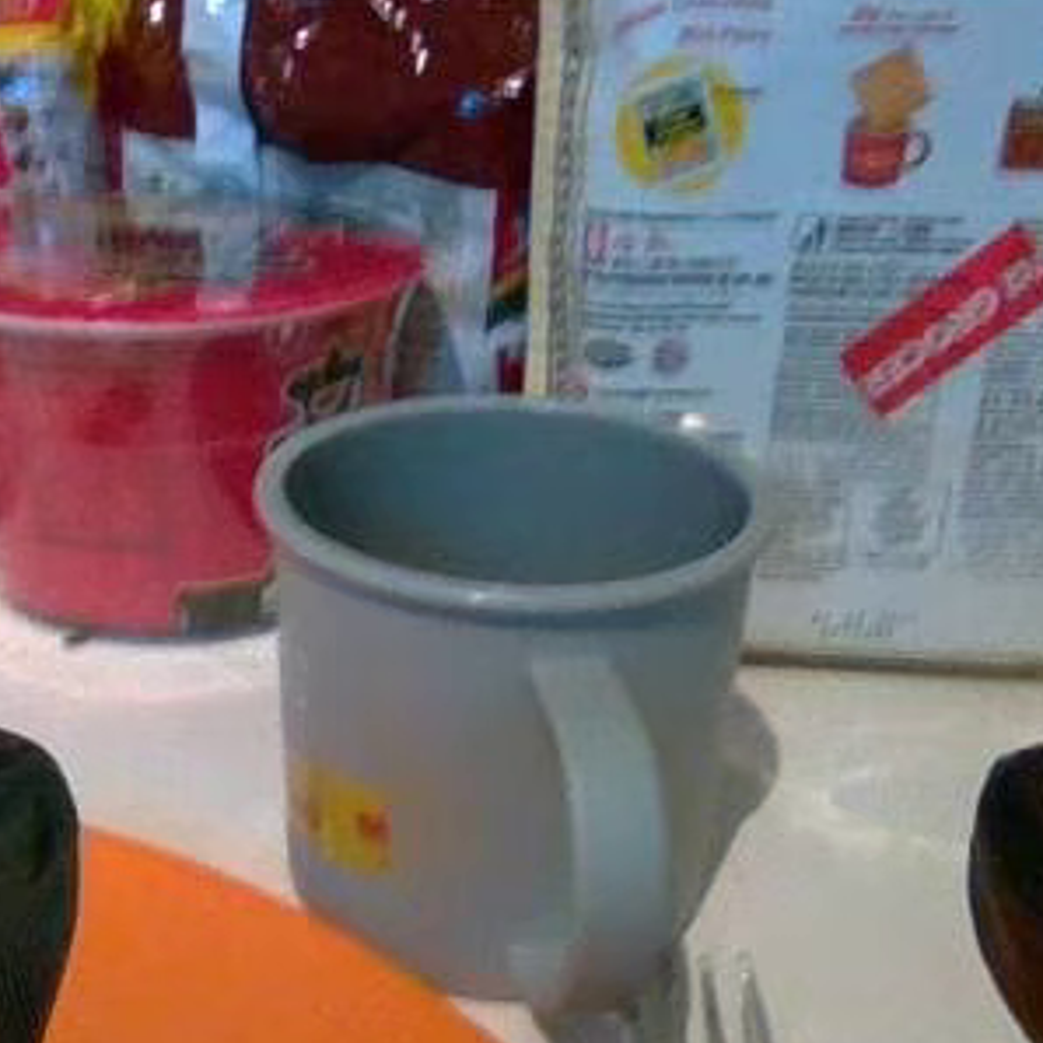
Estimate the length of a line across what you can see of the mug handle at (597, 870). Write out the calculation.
Actual span ~ 4.7 cm
Edges: (589, 1005), (610, 666)
Span in the image = sqrt((610 - 589)**2 + (1005 - 666)**2) = 340 px
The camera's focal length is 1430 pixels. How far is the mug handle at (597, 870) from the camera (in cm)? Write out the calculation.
Depth = focal length * actual span / span in the image = 1430 * 4.7 / 340 = 19.8 cm
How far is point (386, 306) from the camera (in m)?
0.324
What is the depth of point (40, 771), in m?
0.090
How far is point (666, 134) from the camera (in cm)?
27.5
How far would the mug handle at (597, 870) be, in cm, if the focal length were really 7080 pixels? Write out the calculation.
Depth = focal length * actual span / span in the image = 7080 * 4.7 / 340 = 97.9 cm
